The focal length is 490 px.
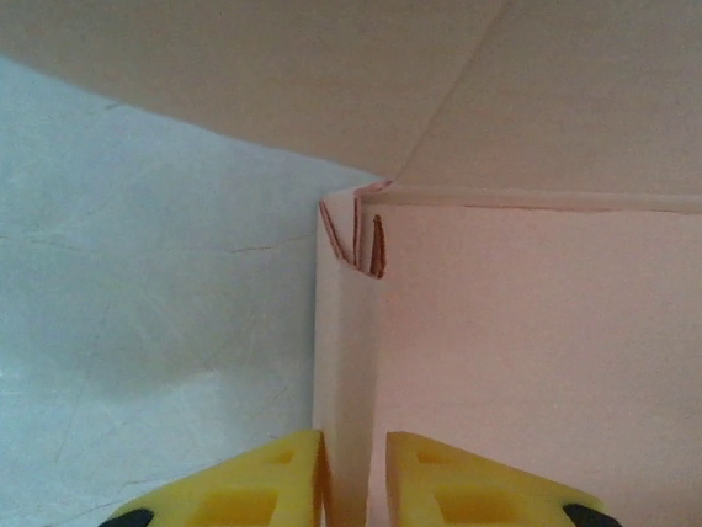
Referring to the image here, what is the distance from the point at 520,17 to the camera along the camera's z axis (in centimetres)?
8.4

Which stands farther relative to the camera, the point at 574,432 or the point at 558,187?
the point at 574,432

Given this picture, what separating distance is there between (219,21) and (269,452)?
0.069 m

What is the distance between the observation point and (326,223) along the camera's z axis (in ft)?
0.298

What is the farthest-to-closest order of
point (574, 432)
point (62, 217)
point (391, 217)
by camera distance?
point (574, 432), point (391, 217), point (62, 217)

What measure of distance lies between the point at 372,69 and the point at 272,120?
20 mm

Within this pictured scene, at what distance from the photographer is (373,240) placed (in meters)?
0.100

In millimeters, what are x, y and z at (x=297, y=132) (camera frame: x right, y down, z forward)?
(-10, -25, 92)

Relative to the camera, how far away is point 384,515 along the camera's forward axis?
13.4 cm

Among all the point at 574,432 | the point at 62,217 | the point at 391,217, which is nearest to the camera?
the point at 62,217

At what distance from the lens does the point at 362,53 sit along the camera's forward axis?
0.084 meters

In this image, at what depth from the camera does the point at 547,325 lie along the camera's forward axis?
118 mm

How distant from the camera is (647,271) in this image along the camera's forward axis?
4.72 inches

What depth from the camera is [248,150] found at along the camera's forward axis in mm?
90

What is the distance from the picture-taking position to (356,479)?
0.084 meters

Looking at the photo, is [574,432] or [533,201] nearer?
[533,201]

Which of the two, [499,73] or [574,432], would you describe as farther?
[574,432]

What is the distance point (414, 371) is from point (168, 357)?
56 mm

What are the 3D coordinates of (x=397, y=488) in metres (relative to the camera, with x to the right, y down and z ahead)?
(0.007, 0.033, 0.070)

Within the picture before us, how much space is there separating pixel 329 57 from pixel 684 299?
11.0cm

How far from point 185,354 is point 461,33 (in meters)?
0.081

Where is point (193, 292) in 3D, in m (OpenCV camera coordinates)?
(-0.031, 0.006, 0.095)
